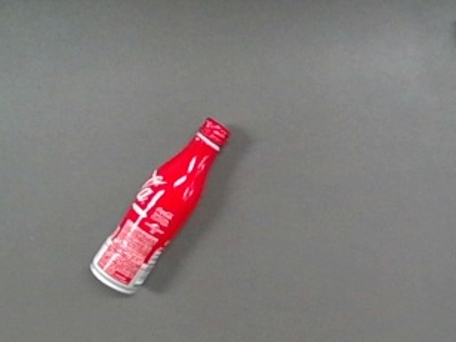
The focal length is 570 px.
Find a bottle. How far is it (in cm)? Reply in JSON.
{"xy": [165, 203], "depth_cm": 53.1}
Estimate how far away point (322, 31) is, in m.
0.561
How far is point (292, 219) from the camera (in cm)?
58.1
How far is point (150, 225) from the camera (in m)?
0.533
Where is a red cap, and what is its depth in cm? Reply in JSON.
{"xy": [210, 129], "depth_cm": 54.0}
